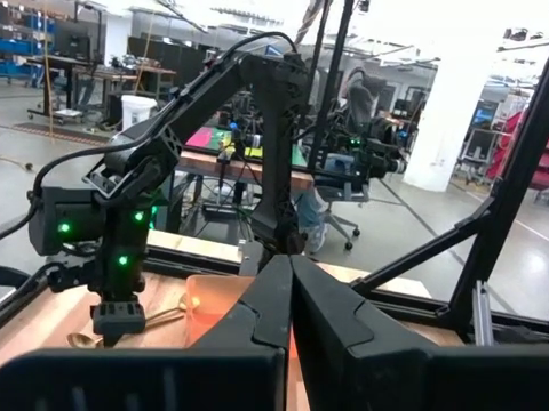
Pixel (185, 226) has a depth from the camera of 105.5 inches.
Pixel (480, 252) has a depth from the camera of 26.3 inches.
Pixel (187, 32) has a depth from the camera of 197.3 inches.
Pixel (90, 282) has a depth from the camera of 17.3 inches.
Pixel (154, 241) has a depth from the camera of 31.4 inches.
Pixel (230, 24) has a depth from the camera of 194.8 inches.
